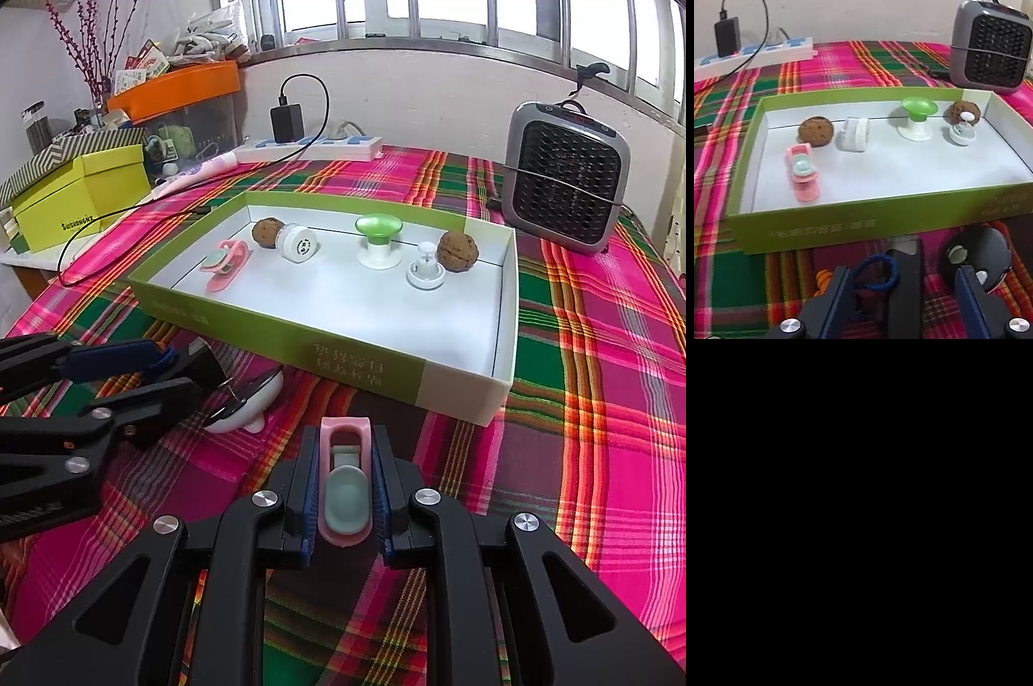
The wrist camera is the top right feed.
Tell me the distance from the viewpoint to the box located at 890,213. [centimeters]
14.6
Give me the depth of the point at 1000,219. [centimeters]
17.3
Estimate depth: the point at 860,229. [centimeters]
15.1
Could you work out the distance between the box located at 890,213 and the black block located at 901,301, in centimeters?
4.9
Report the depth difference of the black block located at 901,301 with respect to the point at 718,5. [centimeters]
-35.3
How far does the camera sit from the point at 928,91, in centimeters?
26.0
